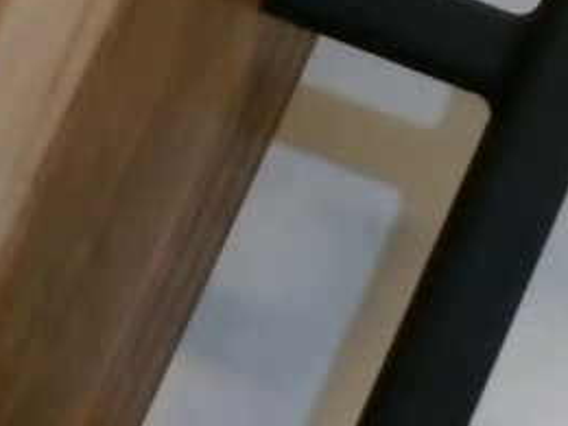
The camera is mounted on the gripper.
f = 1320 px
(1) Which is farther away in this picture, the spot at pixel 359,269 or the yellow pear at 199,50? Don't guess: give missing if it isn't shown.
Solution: missing
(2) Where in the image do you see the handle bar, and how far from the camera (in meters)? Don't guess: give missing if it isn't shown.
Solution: 477,296, 0.20 m
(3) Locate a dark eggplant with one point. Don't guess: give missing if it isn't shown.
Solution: missing
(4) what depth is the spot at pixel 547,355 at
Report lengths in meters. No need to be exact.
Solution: ~0.26 m
